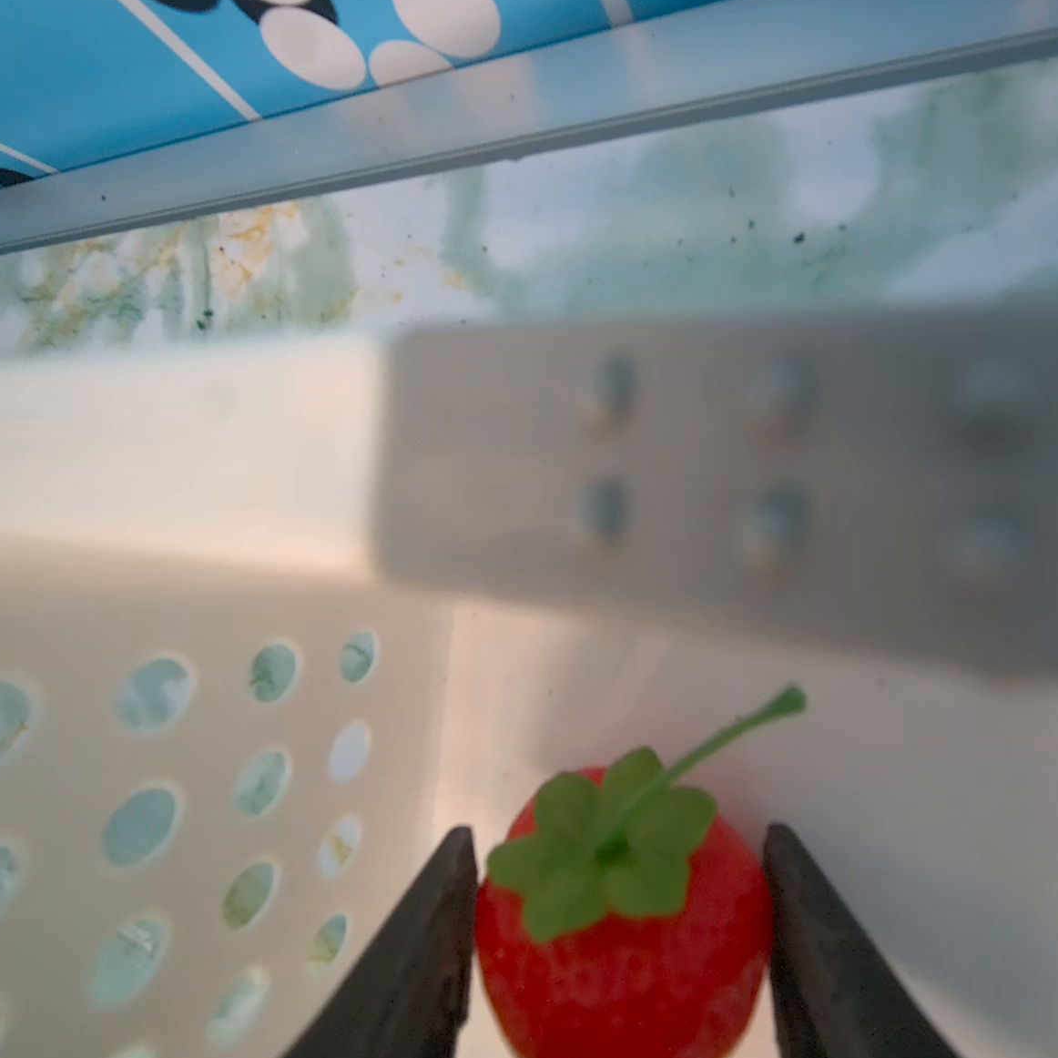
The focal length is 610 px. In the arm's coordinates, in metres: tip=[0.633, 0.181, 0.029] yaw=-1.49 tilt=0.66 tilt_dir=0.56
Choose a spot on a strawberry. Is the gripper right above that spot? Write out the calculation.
Strawberry: pixel (625, 925)
Going straight down, the gripper lands at: (604, 861)
Error right in the picture ~ 0.009 m
Error up in the picture ~ 0.001 m
Picture right, in the arm's axes = (cos(yaw), sin(yaw)) = (cos(-1.49), sin(-1.49)) = (0.081, -0.997)
Picture up, in the arm's axes = (-sin(yaw), cos(yaw)) = (0.997, 0.081)
Move = error right * picture right + error up * picture up = 0.009 * (0.081, -0.997) + 0.001 * (0.997, 0.081) = (0.002, -0.009) m
New position = tip + move = (0.633, 0.181) + (0.002, -0.009) = (0.635, 0.172) m
Distance to move = sqrt(0.002**2 + (-0.009)**2) = 0.009 m
Lined up (within 0.02 m)? 0.009 < 0.02, so yes
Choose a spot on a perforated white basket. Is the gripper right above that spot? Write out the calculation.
Perforated white basket: pixel (237, 724)
Going straight down, the gripper lands at: (604, 861)
Error right in the picture ~ -0.041 m
Error up in the picture ~ 0.022 m
Picture right, in the arm's axes = (cos(yaw), sin(yaw)) = (cos(-1.49), sin(-1.49)) = (0.081, -0.997)
Picture up, in the arm's axes = (-sin(yaw), cos(yaw)) = (0.997, 0.081)
Move = error right * picture right + error up * picture up = -0.041 * (0.081, -0.997) + 0.022 * (0.997, 0.081) = (0.019, 0.043) m
New position = tip + move = (0.633, 0.181) + (0.019, 0.043) = (0.652, 0.224) m
Distance to move = sqrt(0.019**2 + 0.043**2) = 0.047 m
Lined up (within 0.02 m)? 0.047 >= 0.02, so no
